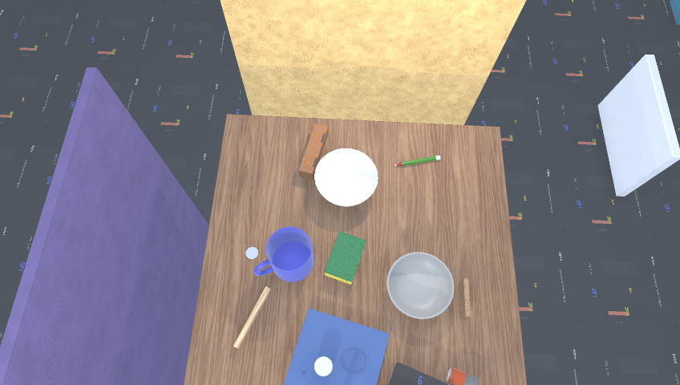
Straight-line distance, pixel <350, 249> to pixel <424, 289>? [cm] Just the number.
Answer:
16.3
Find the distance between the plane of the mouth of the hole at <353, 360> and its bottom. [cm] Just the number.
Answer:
0.5
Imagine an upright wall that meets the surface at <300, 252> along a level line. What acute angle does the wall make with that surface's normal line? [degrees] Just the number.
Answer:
0
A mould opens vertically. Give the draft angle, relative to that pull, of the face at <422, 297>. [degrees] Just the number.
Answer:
90
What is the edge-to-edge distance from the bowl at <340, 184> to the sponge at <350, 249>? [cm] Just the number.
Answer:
5.0
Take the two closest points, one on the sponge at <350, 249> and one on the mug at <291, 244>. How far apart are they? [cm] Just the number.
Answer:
2.7
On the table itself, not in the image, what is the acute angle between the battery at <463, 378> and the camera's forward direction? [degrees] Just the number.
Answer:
72
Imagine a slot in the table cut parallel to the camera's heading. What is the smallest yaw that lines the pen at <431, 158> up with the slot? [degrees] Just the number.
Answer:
76
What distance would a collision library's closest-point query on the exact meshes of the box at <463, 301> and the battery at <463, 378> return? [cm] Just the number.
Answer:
8.9
